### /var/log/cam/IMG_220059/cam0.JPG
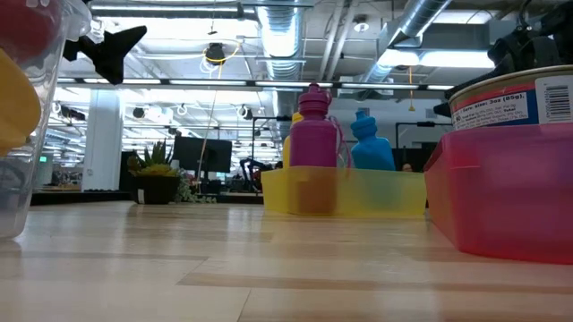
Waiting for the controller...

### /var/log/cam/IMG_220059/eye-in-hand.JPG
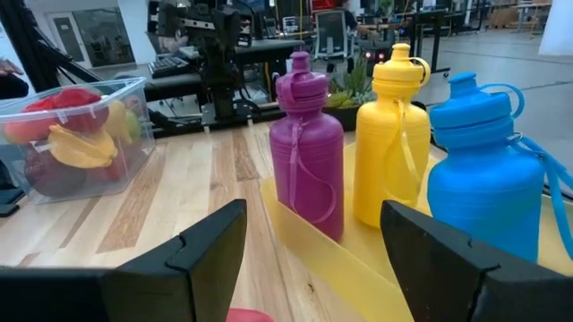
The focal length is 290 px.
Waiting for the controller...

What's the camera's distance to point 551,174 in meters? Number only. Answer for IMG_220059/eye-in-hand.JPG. 0.190
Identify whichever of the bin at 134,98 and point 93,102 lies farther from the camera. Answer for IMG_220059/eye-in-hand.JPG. bin at 134,98
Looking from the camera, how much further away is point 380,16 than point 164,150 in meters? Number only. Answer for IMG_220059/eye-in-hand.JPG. 4.039
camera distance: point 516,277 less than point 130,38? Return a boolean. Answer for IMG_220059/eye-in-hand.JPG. True
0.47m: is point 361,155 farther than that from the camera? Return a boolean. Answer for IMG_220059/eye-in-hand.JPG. False
